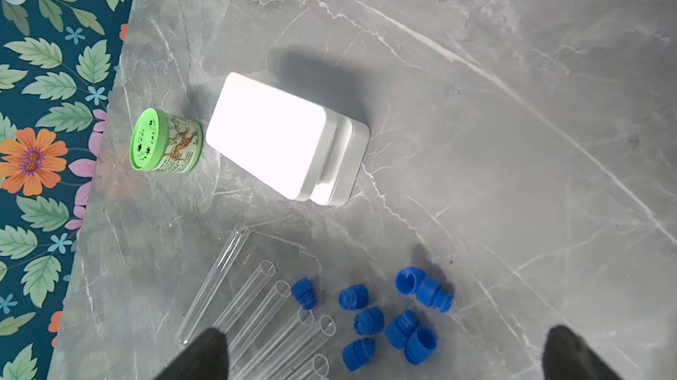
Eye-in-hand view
How far do the arm's fingertips sit from the blue stopper seen at 359,353 in centimetres? A rough figure will do.
18
Test item: indicate whether the test tube seen at 240,234 is located left or right of the gripper.
left
What is the depth gap between the gripper fingertips and the test tube seen at 240,234, along the approach direction only in centimetres? A rough figure will do.
23
